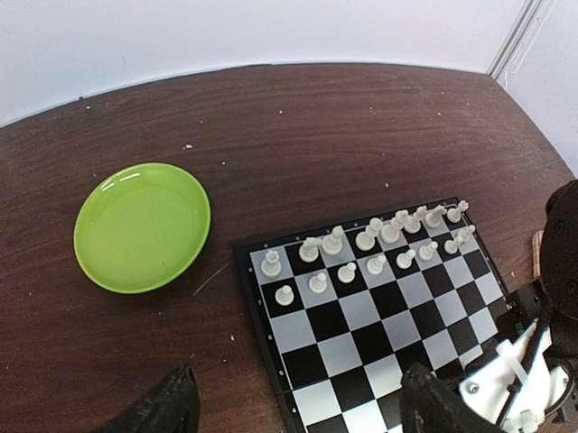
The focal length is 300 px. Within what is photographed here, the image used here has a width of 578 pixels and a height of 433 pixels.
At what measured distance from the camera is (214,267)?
0.930ft

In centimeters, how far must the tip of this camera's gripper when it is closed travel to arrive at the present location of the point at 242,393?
16.9

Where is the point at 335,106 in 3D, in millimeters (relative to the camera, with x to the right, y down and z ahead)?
(57, -178, 432)

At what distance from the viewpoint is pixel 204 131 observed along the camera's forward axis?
1.226 ft

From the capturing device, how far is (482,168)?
1.362 ft

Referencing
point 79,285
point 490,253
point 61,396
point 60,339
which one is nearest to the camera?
point 61,396

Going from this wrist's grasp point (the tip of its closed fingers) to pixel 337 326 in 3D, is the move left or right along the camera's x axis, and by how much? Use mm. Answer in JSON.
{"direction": "right", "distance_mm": 33}

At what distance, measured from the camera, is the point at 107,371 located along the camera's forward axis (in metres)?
0.216

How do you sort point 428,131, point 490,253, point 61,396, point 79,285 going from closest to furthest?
point 61,396 < point 79,285 < point 490,253 < point 428,131

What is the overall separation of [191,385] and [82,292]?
240 mm

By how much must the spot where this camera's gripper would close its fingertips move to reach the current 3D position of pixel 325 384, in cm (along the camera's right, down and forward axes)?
(2.2, 7.8, 13.3)

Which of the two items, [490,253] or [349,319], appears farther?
[490,253]

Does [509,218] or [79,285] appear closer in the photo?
[79,285]

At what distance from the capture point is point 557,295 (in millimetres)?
89

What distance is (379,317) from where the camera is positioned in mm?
261

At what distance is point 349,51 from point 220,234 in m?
0.456

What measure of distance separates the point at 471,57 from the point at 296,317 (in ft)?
2.490

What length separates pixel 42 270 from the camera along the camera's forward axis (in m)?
0.249

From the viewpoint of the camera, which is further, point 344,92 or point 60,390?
point 344,92

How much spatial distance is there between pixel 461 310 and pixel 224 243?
0.825 ft

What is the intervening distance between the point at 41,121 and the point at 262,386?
1.680 ft

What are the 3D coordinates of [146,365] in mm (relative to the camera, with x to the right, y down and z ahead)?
(-133, 124, 226)

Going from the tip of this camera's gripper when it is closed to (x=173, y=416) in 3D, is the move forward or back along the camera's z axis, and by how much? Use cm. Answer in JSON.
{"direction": "back", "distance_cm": 1.9}

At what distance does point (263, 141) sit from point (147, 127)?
6.44 inches

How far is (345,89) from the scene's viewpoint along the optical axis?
46.0cm

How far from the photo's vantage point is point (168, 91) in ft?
1.346

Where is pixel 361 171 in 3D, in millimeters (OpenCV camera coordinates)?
(80, -66, 370)
